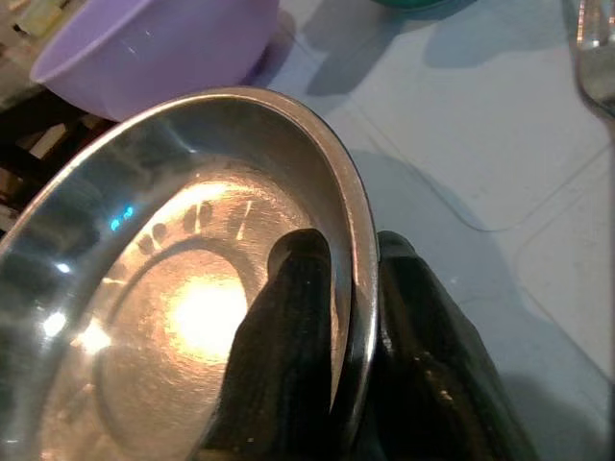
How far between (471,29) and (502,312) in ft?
0.37

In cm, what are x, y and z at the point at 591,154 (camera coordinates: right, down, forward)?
(7.4, -1.9, 10.2)

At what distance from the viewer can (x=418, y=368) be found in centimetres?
5.8

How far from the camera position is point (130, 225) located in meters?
0.17

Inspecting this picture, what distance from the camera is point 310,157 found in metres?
0.11

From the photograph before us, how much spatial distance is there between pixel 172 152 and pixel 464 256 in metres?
0.12

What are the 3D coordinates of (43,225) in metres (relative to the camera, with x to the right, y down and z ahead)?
(-0.111, -0.001, 0.164)

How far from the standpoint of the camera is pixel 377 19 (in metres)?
0.18

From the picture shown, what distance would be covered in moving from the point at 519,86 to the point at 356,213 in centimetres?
8.0

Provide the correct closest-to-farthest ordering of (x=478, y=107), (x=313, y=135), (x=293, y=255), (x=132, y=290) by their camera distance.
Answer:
(x=293, y=255), (x=313, y=135), (x=478, y=107), (x=132, y=290)

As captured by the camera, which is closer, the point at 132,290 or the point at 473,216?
the point at 473,216

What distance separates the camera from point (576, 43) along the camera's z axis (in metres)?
0.12

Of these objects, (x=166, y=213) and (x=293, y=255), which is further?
(x=166, y=213)

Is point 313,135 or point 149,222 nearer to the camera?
point 313,135

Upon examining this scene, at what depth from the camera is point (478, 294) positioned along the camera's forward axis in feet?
0.32

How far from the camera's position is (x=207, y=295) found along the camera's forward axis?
13.8 cm

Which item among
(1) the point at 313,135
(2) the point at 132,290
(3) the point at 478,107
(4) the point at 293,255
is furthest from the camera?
(2) the point at 132,290

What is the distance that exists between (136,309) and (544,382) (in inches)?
5.46

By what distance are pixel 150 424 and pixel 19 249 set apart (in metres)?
0.10

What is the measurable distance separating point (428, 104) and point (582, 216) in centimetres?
6.5

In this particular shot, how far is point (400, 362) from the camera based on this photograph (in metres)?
0.06

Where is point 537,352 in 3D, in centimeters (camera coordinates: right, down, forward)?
(5.0, 2.8, 8.5)

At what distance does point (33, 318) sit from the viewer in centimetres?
16.0
